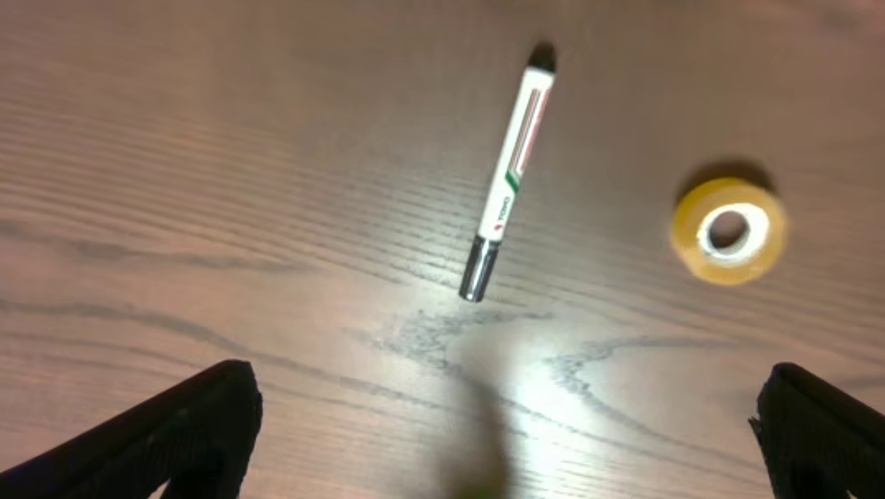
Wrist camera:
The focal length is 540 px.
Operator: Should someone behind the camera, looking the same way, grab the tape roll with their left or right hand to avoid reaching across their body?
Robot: right
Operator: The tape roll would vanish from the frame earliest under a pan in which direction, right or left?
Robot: left
